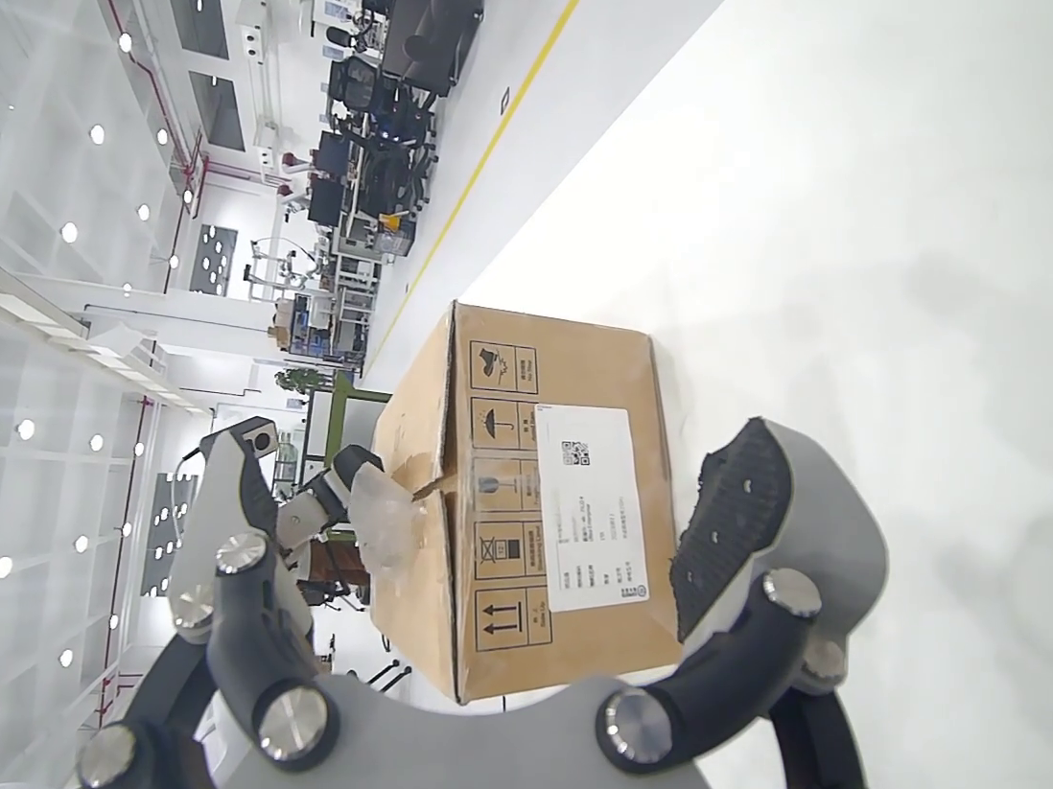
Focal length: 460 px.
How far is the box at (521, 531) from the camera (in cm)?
28.6
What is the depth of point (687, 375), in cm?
31.8
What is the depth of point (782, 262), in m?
0.258
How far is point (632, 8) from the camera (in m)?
1.513
